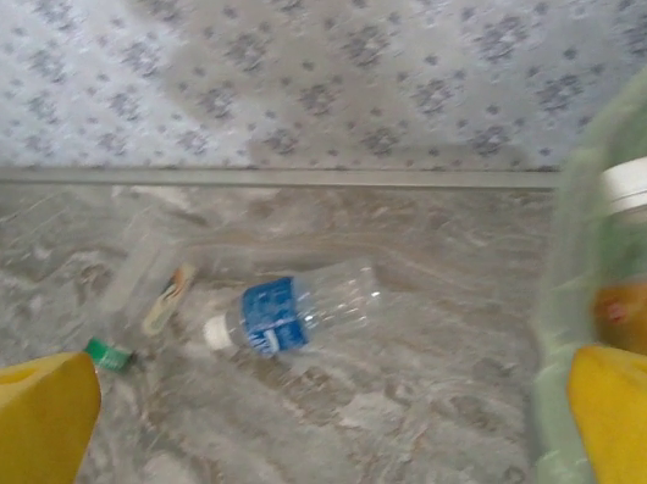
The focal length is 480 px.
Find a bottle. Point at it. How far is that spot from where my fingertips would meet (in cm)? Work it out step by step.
Where the fingertips would meet: pixel (334, 373), depth ≈ 9.3 cm
Bottle: pixel (276, 317), depth ≈ 40.7 cm
Forward = object depth - fingertip depth = 40.7 - 9.3 = 31.4 cm
Right of the fingertips ≈ -4.6 cm
Down from the fingertips ≈ 7.1 cm
Total distance = sqrt(forward^2 + right^2 + down^2) = sqrt(31.4^2 + (-4.6)^2 + 7.1^2) = 32.5 cm
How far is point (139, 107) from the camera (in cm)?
54.6
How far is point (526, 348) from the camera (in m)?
0.412
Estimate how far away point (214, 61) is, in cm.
47.0
